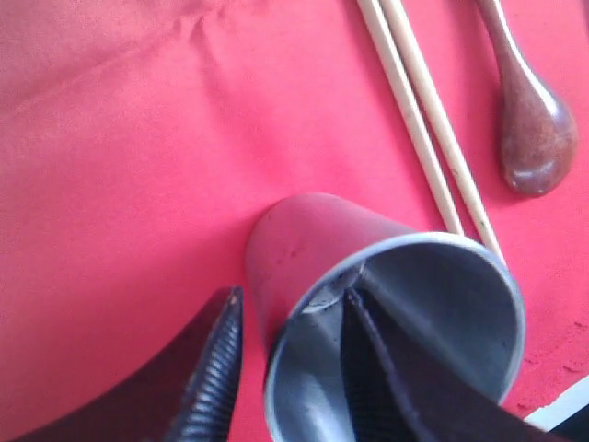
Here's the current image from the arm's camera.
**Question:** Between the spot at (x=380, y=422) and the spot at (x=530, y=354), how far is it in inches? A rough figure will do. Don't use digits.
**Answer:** Eight inches.

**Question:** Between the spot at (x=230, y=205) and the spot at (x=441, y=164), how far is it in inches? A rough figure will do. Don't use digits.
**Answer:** Four inches.

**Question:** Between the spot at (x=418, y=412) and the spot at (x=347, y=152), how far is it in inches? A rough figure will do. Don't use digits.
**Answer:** Five inches.

